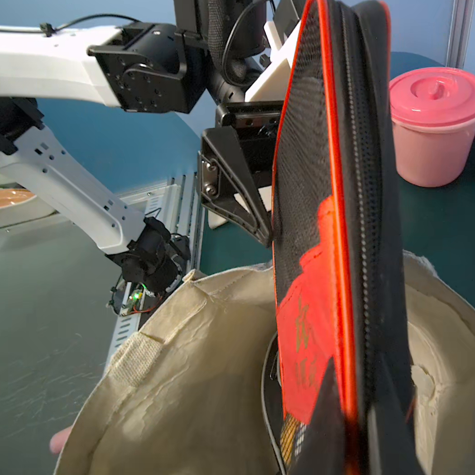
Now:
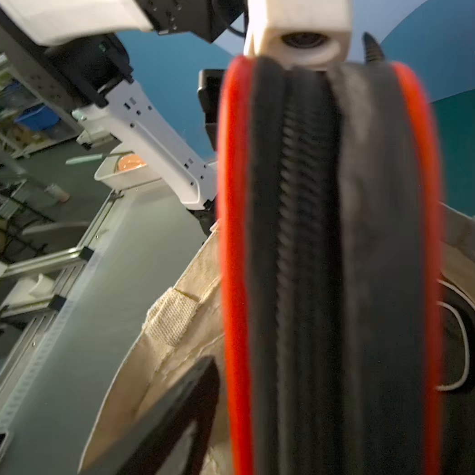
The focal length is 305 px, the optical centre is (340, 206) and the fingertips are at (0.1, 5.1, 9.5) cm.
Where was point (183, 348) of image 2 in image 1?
[143, 388]
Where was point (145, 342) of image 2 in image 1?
[107, 385]
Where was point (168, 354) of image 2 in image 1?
[129, 394]
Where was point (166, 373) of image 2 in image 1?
[124, 413]
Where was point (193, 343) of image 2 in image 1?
[153, 383]
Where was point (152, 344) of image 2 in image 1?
[114, 386]
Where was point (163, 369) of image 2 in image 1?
[121, 409]
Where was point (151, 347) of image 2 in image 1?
[113, 389]
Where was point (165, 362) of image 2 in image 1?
[125, 402]
